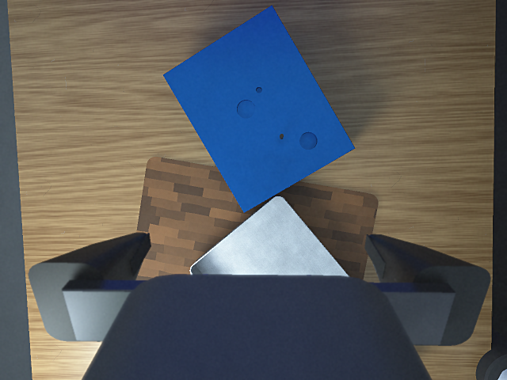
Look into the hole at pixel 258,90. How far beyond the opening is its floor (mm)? 5
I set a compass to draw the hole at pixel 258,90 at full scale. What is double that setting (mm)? 8
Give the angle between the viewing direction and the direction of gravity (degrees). 5
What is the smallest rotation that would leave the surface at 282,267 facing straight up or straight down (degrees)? 0
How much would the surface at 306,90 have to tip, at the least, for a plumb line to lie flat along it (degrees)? 90
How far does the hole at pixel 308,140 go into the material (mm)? 10
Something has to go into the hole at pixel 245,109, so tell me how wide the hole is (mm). 25
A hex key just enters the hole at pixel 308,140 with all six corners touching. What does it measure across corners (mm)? 24
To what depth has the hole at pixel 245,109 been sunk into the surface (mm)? 4
